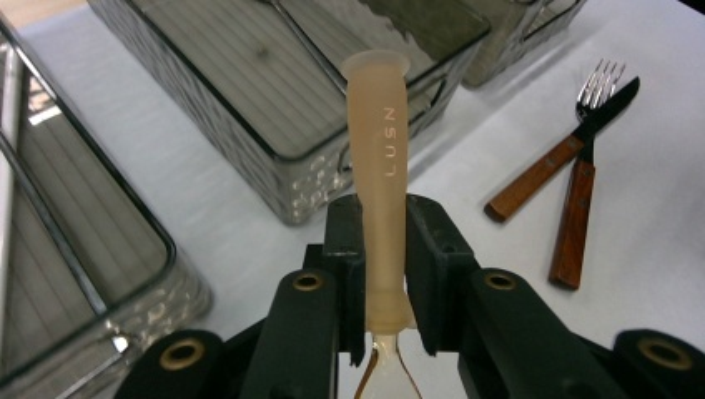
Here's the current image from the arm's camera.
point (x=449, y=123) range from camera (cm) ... 27.1
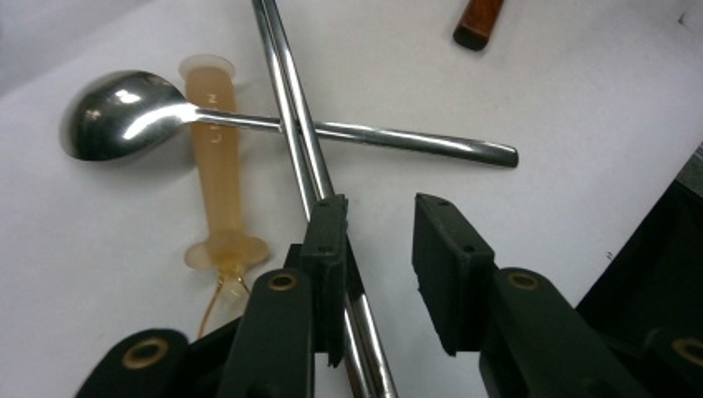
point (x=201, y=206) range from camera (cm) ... 13.7
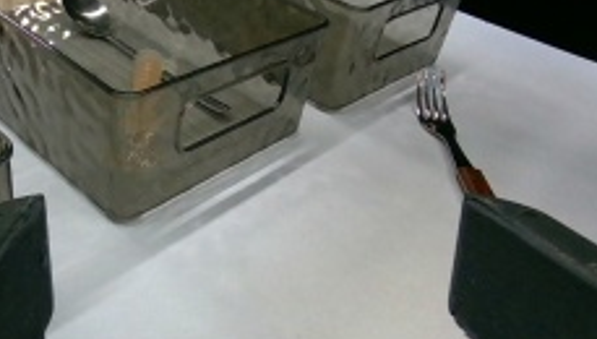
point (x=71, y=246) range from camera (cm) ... 25.8
